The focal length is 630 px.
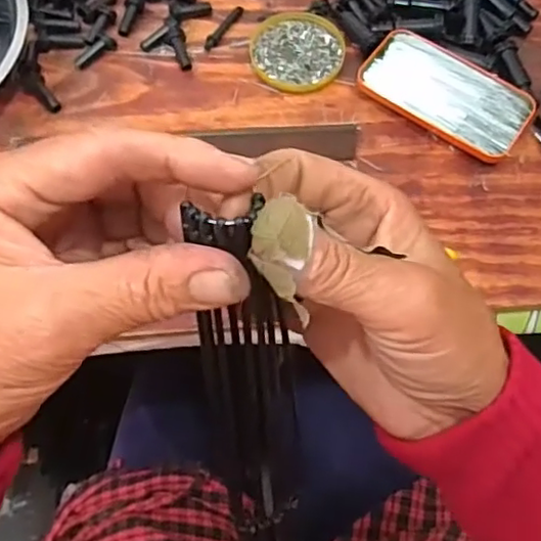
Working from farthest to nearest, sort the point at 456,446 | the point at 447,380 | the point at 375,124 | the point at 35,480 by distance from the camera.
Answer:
the point at 35,480 > the point at 375,124 > the point at 456,446 > the point at 447,380

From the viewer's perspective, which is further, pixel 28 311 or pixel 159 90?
pixel 159 90

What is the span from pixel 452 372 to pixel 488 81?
1.304 ft

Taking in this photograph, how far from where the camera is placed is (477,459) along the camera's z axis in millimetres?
243

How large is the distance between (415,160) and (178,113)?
0.206 metres

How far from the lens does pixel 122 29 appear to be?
1.867 feet

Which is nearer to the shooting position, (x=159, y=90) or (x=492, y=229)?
(x=492, y=229)

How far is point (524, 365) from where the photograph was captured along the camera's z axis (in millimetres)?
233

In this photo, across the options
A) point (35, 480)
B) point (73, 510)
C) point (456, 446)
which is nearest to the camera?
point (456, 446)

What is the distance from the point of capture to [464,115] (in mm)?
518

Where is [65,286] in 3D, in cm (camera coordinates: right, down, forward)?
(-5.9, 0.4, 19.4)

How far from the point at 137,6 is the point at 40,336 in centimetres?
47.0

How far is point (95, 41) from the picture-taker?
556 millimetres

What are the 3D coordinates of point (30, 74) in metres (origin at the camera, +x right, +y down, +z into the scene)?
(-0.206, -0.170, 0.547)

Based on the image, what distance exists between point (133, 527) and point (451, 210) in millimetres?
381

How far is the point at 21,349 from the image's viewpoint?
0.187 m

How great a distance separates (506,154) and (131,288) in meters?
0.400

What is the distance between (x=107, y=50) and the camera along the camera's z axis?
55.9cm

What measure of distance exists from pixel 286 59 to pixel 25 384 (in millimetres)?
430

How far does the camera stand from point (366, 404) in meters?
0.254

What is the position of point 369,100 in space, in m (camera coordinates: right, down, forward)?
(0.087, -0.149, 0.538)

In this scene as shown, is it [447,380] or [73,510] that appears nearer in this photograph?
[447,380]

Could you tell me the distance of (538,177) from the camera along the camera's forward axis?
50.5cm
